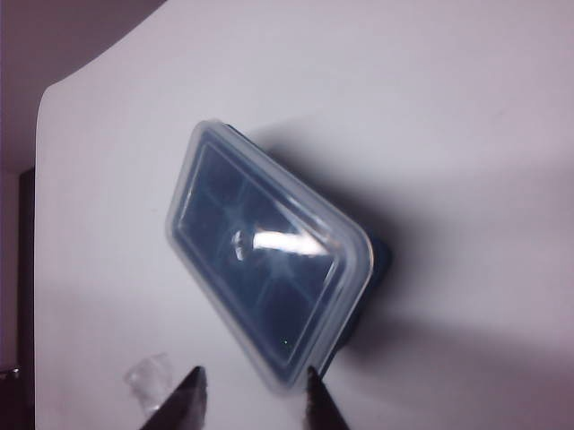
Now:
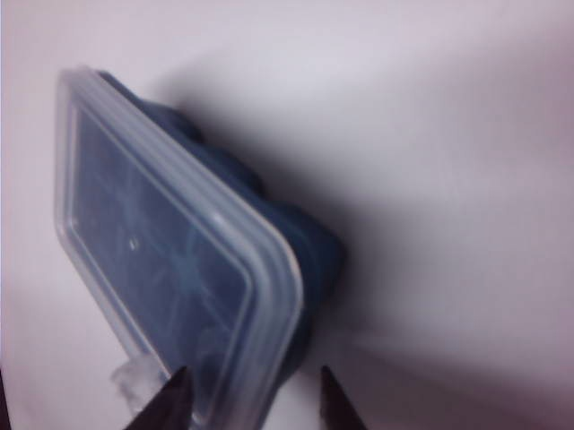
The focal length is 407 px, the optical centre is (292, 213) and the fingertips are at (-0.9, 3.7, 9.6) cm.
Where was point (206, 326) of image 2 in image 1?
[291, 298]
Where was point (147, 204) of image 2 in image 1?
[250, 213]
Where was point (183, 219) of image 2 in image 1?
[284, 220]
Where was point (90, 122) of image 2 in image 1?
[214, 154]
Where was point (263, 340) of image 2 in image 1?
[339, 304]
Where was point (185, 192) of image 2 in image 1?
[290, 199]
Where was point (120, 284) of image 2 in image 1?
[220, 271]
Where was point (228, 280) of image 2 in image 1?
[316, 264]
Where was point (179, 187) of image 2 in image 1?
[286, 196]
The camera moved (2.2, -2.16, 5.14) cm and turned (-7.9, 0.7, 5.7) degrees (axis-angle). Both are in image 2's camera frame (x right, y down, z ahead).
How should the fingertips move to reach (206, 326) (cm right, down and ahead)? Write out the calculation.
Same point in image 1: (291, 298)
Lens distortion: small
Without the rotation = (291, 298) rotated by (7.9, -0.7, -5.7) degrees = (292, 241)
Disparity in x = 292 − 206 = 86 px
Pixels from centre = 292 − 292 = 0 px
Depth = (focal length × move right − pixels from centre × move ahead) / disparity = (407 × 2.2 − 0 × 5.14) / 86 = (895.4 − 0) / 86 = 895.4 / 86 = 10.4 cm
Right of the camera = (x − centre x) × depth / focal length = (206 − 292) × 10.4 / 407 = -2.2 cm
Down from the camera = (y − centre y) × depth / focal length = (326 − 213) × 10.4 / 407 = 2.9 cm
Offset = (right, down, depth) − fingertips = (-2.2, 2.9, 10.4) − (-0.9, 3.7, 9.6) = (-1.3, -0.8, 0.8) cm
Is that point where the fingertips would close? maybe
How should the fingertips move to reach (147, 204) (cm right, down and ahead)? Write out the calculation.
Same point in image 1: (250, 213)
Lens distortion: small
Without the rotation = (250, 213) rotated by (7.9, -0.7, -5.7) degrees = (242, 161)
Disparity in x = 242 − 147 = 95 px
Pixels from centre = 242 − 292 = -50 px
Depth = (focal length × move right − pixels from centre × move ahead) / disparity = (407 × 2.2 − (-50) × 5.14) / 95 = (895.4 − (-257)) / 95 = 1152.4 / 95 = 12.1 cm
Right of the camera = (x − centre x) × depth / focal length = (147 − 292) × 12.1 / 407 = -4.3 cm
Down from the camera = (y − centre y) × depth / focal length = (204 − 213) × 12.1 / 407 = -0.3 cm
Offset = (right, down, depth) − fingertips = (-4.3, -0.3, 12.1) − (-0.9, 3.7, 9.6) = (-3.4, -4.0, 2.5) cm
Is that point where the fingertips would close? no
